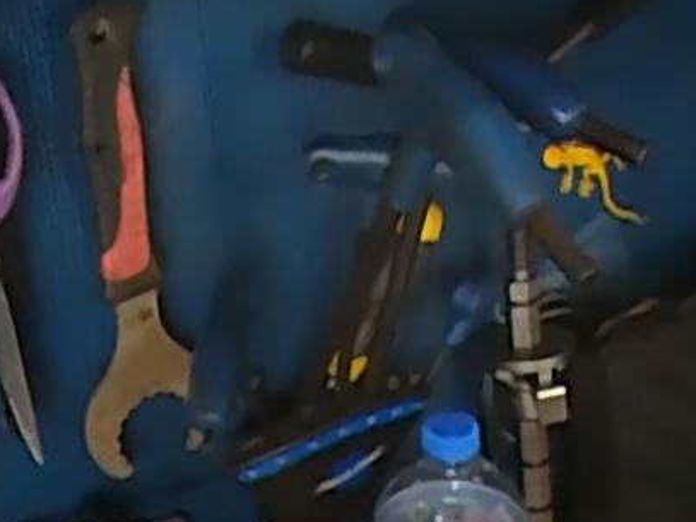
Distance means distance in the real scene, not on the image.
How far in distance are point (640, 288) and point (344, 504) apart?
1.202 ft

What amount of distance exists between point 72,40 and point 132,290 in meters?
0.131

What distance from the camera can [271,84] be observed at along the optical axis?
0.577 metres

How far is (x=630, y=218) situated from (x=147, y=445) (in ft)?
1.416

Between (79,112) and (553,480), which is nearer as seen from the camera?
(79,112)

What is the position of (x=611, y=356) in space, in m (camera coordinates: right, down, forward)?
(0.170, 0.062, 0.710)

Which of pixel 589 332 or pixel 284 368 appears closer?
pixel 284 368

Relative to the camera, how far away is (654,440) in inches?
30.00

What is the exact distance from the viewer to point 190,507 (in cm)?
60.7

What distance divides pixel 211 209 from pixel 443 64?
0.188m

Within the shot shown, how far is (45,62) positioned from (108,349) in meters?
0.152

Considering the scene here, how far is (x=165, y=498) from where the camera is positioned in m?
0.598

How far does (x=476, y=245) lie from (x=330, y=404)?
0.137 m

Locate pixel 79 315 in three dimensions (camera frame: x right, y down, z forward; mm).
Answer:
(-136, 28, 544)

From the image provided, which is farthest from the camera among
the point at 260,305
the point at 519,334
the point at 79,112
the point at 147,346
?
the point at 519,334

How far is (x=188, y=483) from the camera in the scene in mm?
602

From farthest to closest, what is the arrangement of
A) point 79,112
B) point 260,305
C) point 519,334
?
1. point 519,334
2. point 260,305
3. point 79,112

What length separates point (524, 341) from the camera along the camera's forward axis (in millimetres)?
720

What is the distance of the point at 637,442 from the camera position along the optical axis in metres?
0.755

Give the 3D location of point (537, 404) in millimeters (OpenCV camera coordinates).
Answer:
(122, 93, 705)

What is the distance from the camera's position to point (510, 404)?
2.497 ft

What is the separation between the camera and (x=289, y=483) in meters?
0.653

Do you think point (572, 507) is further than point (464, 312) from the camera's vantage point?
Yes
